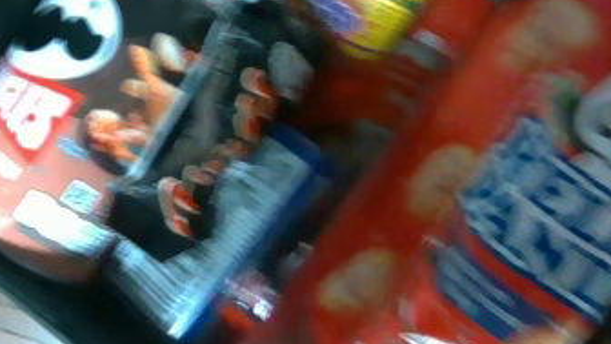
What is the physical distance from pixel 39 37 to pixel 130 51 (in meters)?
0.029

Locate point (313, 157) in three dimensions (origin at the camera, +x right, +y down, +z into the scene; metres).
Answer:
(0.002, -0.004, 0.171)

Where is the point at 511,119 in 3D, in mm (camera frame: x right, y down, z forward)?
(46, -12, 147)

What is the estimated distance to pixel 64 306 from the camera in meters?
0.160

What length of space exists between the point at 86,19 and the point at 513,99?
0.113 metres

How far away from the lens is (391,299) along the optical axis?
140 mm

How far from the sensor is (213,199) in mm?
166

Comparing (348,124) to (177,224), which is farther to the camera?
(348,124)

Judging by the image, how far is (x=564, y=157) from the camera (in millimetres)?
146

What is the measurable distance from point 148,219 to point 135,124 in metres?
0.028

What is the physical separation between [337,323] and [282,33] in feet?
0.261

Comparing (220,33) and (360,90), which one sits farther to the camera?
(360,90)

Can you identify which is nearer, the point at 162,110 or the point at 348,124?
the point at 162,110

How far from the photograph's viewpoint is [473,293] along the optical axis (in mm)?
141

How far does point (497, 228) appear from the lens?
0.469 feet

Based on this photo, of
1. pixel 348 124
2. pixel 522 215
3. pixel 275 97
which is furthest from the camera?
pixel 348 124

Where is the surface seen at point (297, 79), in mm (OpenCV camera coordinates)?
(-3, -26, 171)

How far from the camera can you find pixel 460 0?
0.206 metres

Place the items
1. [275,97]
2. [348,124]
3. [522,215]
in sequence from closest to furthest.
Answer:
1. [522,215]
2. [275,97]
3. [348,124]

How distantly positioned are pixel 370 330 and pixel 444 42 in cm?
10.5

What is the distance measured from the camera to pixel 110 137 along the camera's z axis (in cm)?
16.2

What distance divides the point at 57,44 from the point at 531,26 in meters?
0.124

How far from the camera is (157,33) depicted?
6.43 inches
